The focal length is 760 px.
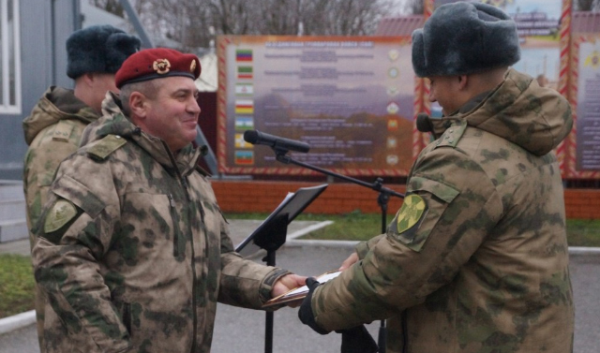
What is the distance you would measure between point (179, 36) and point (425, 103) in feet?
53.8

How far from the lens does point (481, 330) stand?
2.21 metres

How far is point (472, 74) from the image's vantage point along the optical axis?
7.45 ft

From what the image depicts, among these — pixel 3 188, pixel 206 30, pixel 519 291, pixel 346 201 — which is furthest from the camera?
pixel 206 30

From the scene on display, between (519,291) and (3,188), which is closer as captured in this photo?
(519,291)

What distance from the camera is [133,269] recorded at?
2420 millimetres

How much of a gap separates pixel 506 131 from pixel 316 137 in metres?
10.0

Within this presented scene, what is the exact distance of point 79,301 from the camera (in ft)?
7.36

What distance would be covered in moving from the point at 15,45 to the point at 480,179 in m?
10.7

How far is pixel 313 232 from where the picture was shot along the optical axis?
414 inches

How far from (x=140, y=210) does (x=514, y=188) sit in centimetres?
115

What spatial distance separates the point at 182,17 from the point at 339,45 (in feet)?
49.6

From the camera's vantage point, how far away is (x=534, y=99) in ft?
7.23

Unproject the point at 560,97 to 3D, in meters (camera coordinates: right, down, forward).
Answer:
(0.78, -0.24, 2.29)

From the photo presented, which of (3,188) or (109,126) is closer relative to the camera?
(109,126)

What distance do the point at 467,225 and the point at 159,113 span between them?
1.11m

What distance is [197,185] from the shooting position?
274 centimetres

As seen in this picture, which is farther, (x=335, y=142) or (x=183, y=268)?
(x=335, y=142)

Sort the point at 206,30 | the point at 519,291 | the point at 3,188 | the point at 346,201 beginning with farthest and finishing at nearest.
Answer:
the point at 206,30 > the point at 346,201 > the point at 3,188 > the point at 519,291

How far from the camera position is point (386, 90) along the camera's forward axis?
12125mm

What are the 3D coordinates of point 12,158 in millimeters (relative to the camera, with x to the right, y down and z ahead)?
(-4263, -264, 11312)

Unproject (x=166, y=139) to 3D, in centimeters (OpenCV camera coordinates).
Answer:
(-46, -13, 264)

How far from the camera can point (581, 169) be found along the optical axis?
38.5 ft
